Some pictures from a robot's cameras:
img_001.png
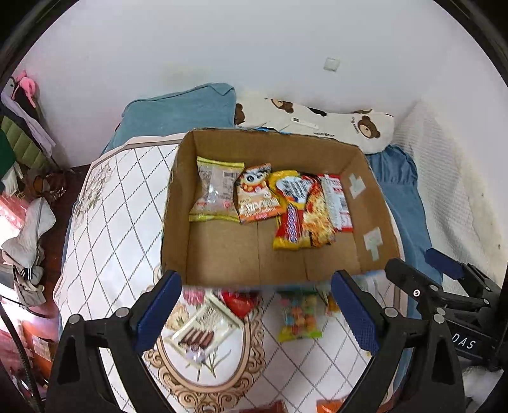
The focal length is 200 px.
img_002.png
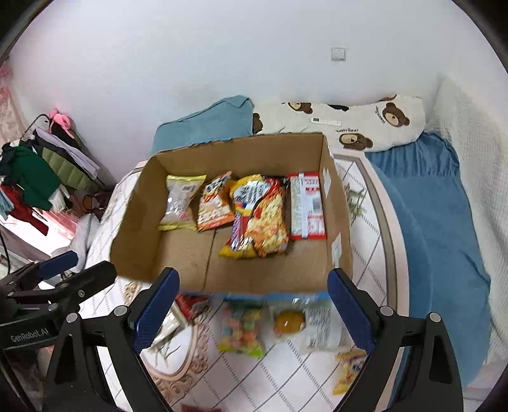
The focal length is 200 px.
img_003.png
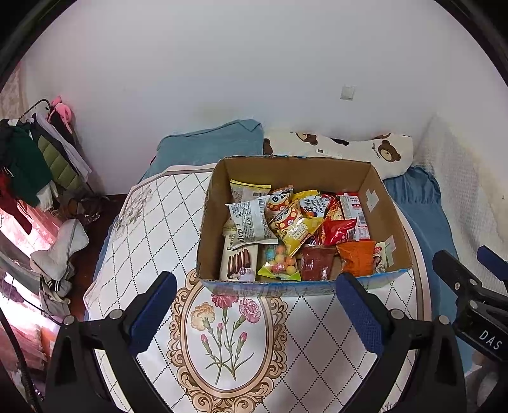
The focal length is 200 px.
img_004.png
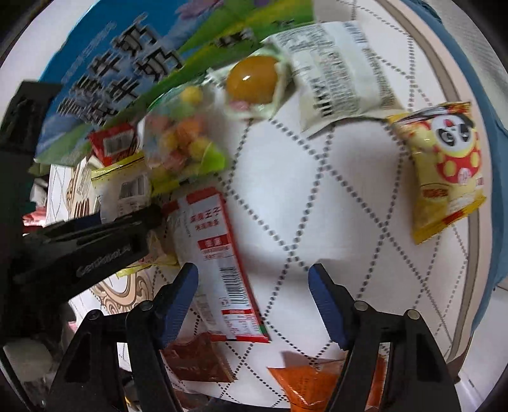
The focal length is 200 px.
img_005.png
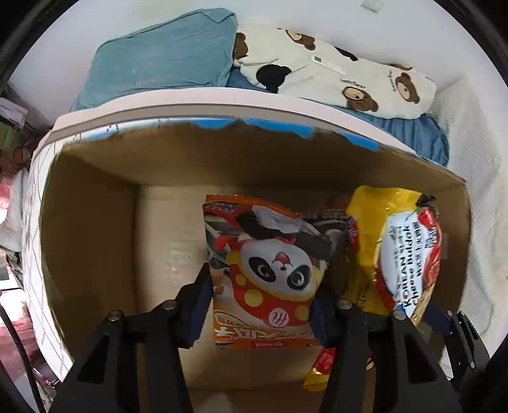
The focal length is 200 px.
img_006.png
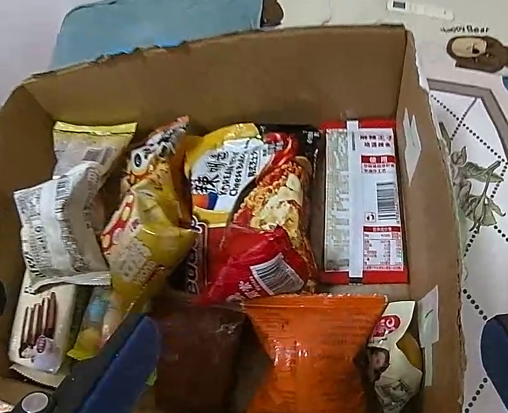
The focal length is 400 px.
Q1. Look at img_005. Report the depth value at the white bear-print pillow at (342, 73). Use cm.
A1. 61.5

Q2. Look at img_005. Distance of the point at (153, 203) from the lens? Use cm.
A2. 16.3

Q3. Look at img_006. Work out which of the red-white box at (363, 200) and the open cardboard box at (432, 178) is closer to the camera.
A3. open cardboard box

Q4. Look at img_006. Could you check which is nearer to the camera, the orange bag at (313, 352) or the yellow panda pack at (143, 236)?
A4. orange bag

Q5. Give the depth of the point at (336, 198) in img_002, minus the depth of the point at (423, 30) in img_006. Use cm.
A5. -58.9

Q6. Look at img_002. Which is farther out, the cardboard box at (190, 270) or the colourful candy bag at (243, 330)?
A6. cardboard box

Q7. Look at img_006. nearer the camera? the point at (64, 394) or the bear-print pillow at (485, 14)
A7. point at (64, 394)

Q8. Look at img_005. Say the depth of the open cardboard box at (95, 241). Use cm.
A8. 10.3

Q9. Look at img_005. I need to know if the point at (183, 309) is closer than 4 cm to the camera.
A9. no

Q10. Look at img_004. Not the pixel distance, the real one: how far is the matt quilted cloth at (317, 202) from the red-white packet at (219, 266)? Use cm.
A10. 8.2

